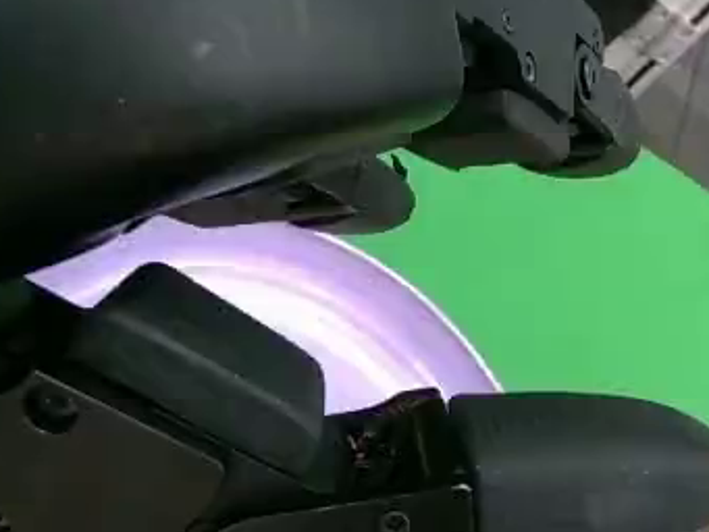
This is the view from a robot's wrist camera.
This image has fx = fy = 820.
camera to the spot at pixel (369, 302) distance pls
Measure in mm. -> 322 millimetres
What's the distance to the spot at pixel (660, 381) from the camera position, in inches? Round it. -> 17 inches
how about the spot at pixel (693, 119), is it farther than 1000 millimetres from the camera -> Yes
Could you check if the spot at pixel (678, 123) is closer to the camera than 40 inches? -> No
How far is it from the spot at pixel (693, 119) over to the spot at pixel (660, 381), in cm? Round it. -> 244 centimetres
